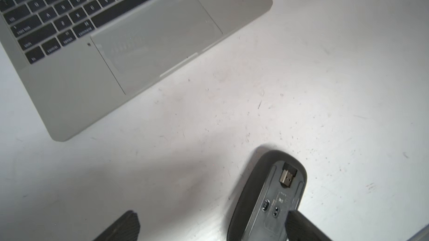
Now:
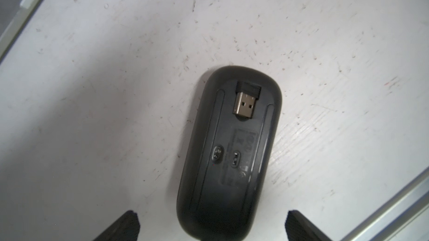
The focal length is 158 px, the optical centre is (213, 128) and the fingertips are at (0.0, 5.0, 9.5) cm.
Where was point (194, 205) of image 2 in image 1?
[245, 236]
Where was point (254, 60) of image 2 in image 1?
[290, 148]
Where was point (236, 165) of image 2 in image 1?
[276, 216]
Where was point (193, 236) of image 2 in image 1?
out of view
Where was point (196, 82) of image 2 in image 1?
[251, 151]
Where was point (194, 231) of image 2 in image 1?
out of view
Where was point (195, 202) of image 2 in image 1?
[246, 234]
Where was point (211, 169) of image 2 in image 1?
[260, 214]
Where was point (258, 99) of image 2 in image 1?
[295, 176]
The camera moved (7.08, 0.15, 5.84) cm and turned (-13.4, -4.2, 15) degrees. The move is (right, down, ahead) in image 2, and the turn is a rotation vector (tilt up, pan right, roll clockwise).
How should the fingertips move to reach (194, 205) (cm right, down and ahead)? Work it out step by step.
Same point in image 1: (245, 236)
Lens distortion: small
Without the rotation = (245, 236) rotated by (13.4, 4.2, -15) degrees = (273, 179)
Disparity in x = 273 - 194 = 79 px
Pixels from centre = 273 - 213 = 60 px
Depth = (focal length * move right - pixels from centre * move ahead) / disparity = (158 * 7.08 - 60 * 5.84) / 79 = (1118.64 - 350.4) / 79 = 768.24 / 79 = 9.7 cm
Right of the camera ~ -1.2 cm
Down from the camera ~ 4.5 cm
Offset = (right, down, depth) - fingertips = (-1.2, 4.5, 9.7) - (0.0, 5.0, 9.5) = (-1.2, -0.5, 0.2) cm
Between the fingers? yes
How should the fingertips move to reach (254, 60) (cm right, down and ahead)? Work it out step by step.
Same point in image 1: (290, 148)
Lens distortion: small
Without the rotation = (290, 148) rotated by (13.4, 4.2, -15) degrees = (304, 88)
Disparity in x = 304 - 254 = 50 px
Pixels from centre = 304 - 213 = 91 px
Depth = (focal length * move right - pixels from centre * move ahead) / disparity = (158 * 7.08 - 91 * 5.84) / 50 = (1118.64 - 531.44) / 50 = 587.2 / 50 = 11.7 cm
Right of the camera ~ 3.1 cm
Down from the camera ~ -4.7 cm
Offset = (right, down, depth) - fingertips = (3.1, -4.7, 11.7) - (0.0, 5.0, 9.5) = (3.1, -9.7, 2.2) cm
Between the fingers? no
